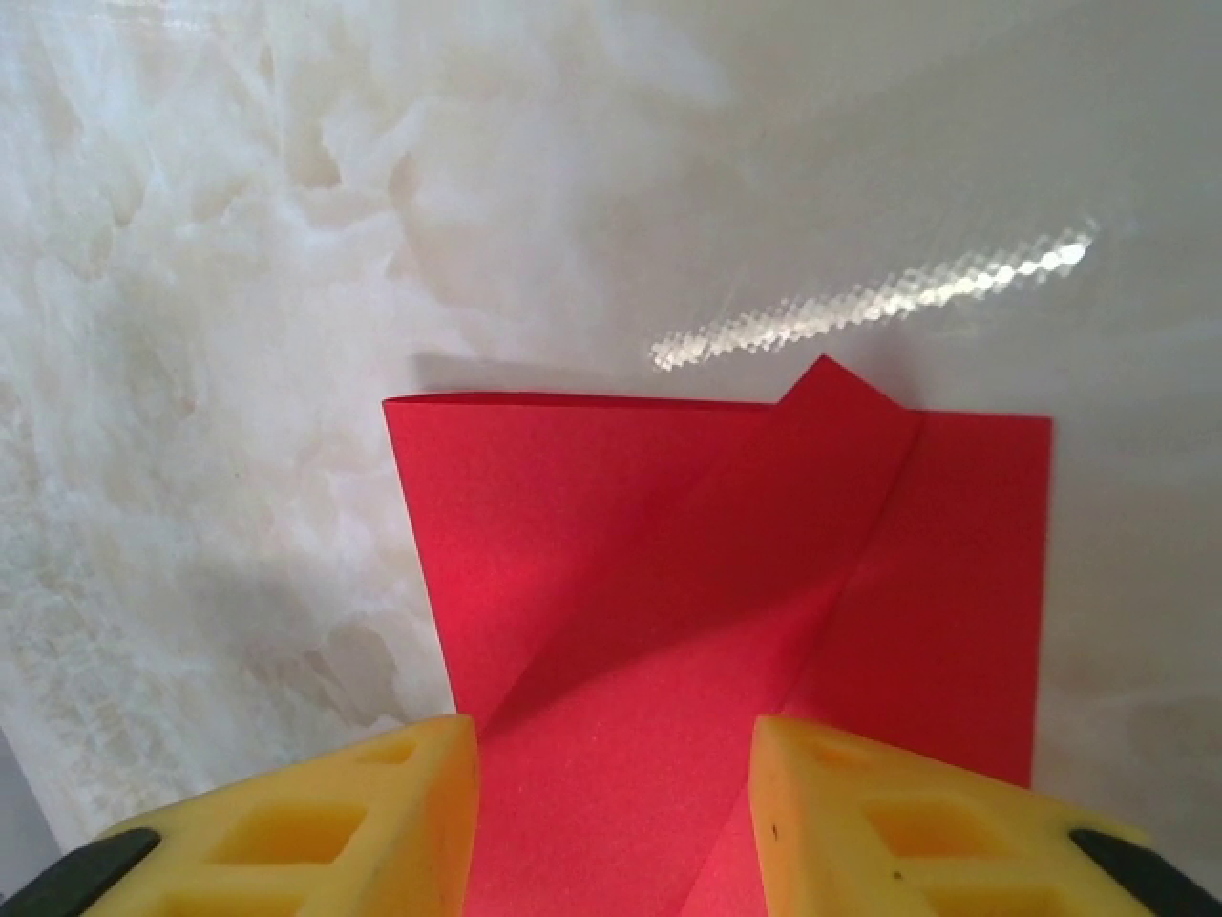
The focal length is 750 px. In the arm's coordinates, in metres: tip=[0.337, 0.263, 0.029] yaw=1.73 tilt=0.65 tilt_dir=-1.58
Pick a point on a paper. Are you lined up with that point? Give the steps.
Paper: at (671, 574)
Going straight down, the gripper lands at: (683, 688)
Offset right in the picture ~ -0.002 m
Offset up in the picture ~ 0.018 m
Picture right, in the arm's axes = (cos(yaw), sin(yaw)) = (cos(1.73), sin(1.73)) = (-0.159, 0.987)
Picture up, in the arm's axes = (-sin(yaw), cos(yaw)) = (-0.987, -0.159)
Move = offset right * picture right + offset up * picture up = -0.002 * (-0.159, 0.987) + 0.018 * (-0.987, -0.159) = (-0.017, -0.005) m
New position = tip + move = (0.337, 0.263) + (-0.017, -0.005) = (0.320, 0.258) m
Distance to move = sqrt((-0.017)**2 + (-0.005)**2) = 0.018 m
Lined up (within 0.02 m)? 0.018 < 0.02, so yes
